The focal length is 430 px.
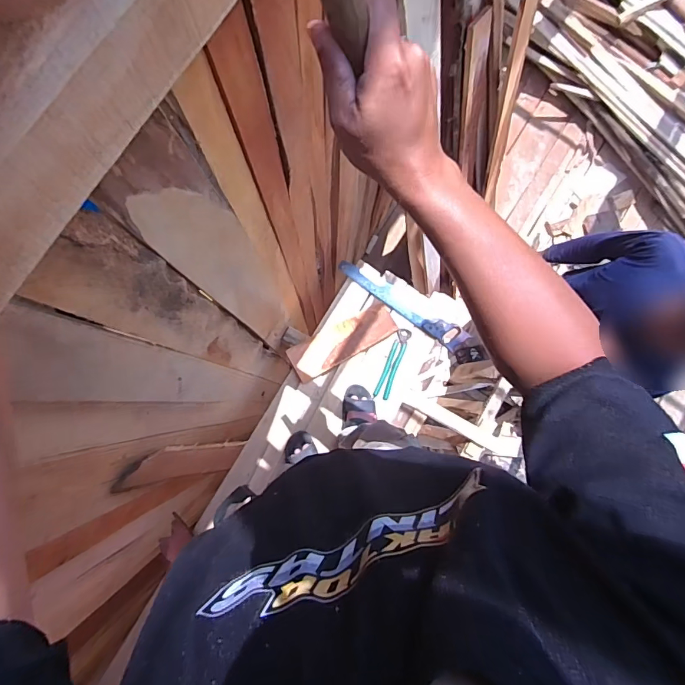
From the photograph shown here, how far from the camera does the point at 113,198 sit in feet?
1.346

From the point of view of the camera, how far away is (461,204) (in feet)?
1.072

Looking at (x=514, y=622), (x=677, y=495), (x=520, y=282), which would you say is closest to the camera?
(x=514, y=622)

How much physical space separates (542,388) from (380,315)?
1.139 metres

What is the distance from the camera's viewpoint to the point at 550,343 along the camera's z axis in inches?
13.06

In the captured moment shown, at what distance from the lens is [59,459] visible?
591 millimetres

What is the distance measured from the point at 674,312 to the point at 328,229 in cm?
86.2

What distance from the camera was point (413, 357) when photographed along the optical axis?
7.380 feet

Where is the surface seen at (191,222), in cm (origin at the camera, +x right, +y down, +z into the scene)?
(-19.3, -15.3, 55.4)

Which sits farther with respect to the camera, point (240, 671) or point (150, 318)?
point (150, 318)

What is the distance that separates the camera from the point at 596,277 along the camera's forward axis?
3.766ft

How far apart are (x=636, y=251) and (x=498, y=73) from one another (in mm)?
590

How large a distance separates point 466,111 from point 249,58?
34.78 inches

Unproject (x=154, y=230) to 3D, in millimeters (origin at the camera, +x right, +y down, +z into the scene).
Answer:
(-213, -127, 492)

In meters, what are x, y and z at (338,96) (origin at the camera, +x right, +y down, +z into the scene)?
(-0.003, -0.166, 0.293)

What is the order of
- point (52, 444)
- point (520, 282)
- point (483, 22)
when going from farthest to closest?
point (483, 22)
point (52, 444)
point (520, 282)

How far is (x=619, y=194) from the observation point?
2.374 metres

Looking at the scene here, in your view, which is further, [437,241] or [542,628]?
[437,241]

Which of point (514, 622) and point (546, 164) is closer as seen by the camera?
point (514, 622)

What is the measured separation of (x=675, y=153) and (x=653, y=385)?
1848mm

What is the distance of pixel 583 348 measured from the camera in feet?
1.074

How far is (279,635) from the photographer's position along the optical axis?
0.218 m

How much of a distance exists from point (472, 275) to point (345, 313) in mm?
1126
